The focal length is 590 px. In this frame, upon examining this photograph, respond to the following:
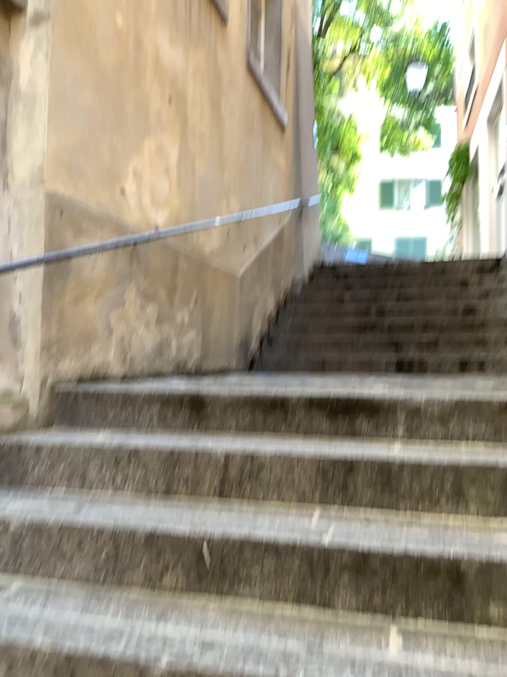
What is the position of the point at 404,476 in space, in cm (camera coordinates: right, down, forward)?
(42, 38, 164)

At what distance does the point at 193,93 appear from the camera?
12.3ft

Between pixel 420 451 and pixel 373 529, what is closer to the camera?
pixel 373 529

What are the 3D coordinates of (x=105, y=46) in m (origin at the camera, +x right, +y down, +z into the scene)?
(-0.68, -1.33, 2.70)

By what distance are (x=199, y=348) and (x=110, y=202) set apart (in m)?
1.29

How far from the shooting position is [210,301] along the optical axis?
3.99 meters

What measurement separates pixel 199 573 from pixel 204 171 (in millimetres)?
2977

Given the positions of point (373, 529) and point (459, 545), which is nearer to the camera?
point (459, 545)

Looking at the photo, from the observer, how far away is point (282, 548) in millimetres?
1408

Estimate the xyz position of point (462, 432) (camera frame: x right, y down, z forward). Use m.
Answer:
(0.67, 0.30, 1.89)

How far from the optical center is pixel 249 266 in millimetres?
4852

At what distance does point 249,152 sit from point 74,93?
264cm

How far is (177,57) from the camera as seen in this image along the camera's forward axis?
138 inches

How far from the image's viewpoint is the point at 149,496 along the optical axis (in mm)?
1798

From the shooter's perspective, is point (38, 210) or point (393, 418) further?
point (38, 210)

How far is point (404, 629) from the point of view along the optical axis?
4.23 ft

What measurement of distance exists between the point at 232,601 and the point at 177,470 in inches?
18.6

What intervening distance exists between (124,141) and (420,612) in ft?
7.87

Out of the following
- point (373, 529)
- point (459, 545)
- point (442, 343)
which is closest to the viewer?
point (459, 545)

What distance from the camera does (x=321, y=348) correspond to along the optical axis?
4.90m

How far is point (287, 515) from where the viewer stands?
64.2 inches

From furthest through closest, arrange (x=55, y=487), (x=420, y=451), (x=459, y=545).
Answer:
(x=55, y=487) → (x=420, y=451) → (x=459, y=545)

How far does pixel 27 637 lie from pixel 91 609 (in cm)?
17
